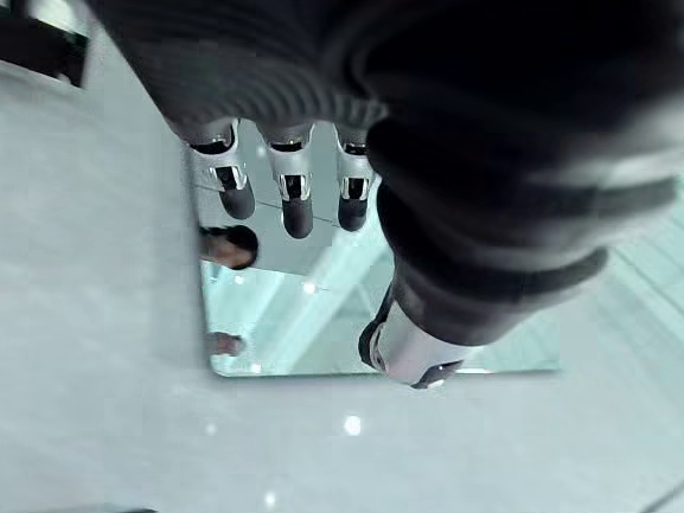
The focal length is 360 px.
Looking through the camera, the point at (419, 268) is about 3.3 inches away.
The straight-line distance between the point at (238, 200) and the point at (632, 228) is 7.7 inches.
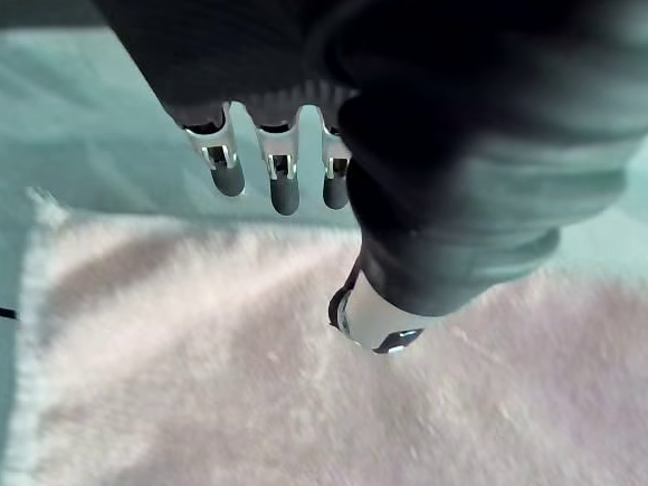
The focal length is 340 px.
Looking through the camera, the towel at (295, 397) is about 7.5 inches away.
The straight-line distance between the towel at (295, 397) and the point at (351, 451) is 1.6 inches.
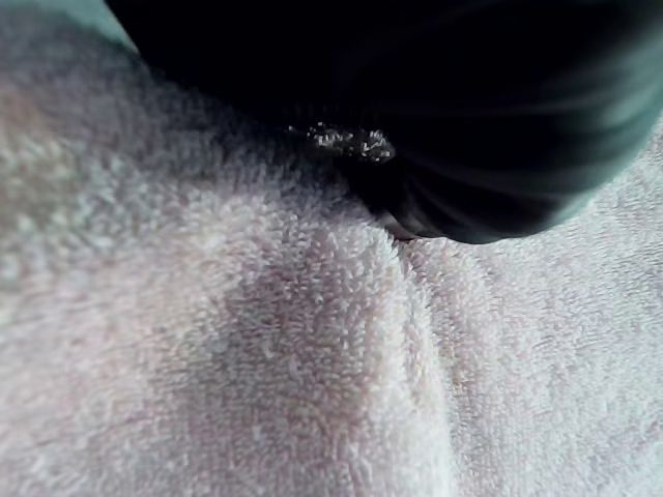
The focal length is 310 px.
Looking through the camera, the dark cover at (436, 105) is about 2.2 inches away.
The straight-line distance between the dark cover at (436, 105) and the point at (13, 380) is 4.4 inches.
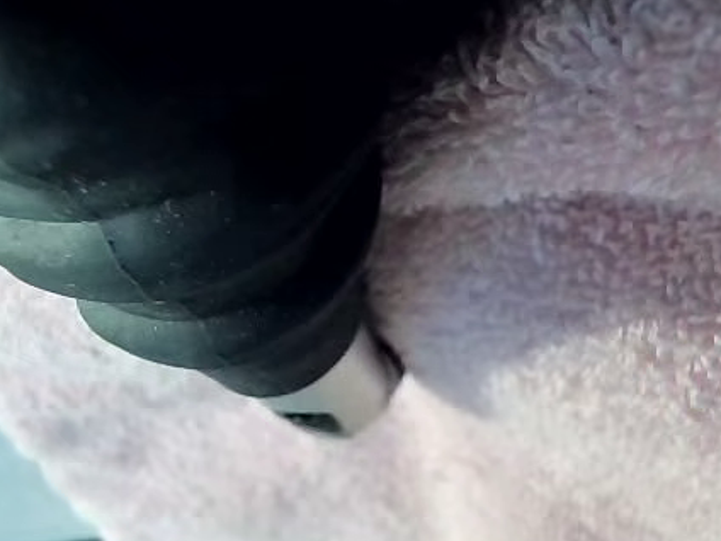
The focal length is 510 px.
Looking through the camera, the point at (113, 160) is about 2.2 inches away.
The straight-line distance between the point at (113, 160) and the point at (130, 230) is 0.4 inches.
